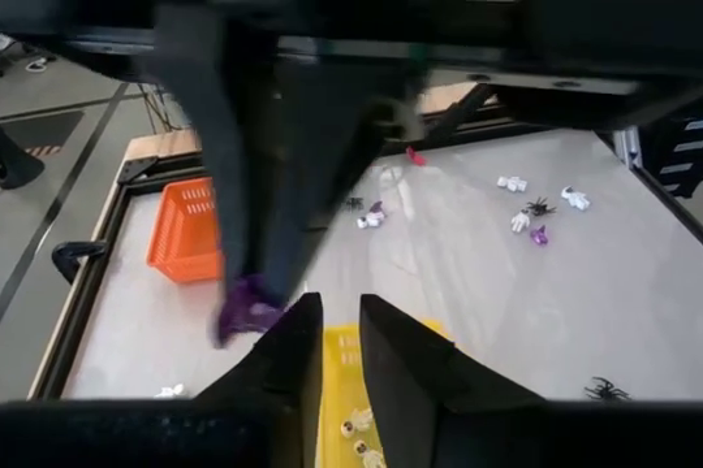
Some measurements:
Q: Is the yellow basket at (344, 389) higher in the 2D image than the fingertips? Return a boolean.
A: False.
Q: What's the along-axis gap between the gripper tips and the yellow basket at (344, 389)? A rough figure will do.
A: 24 centimetres.
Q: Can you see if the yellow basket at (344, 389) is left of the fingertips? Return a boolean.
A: False
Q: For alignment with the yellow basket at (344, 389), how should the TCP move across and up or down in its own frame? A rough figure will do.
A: Right 3 centimetres / down 22 centimetres.
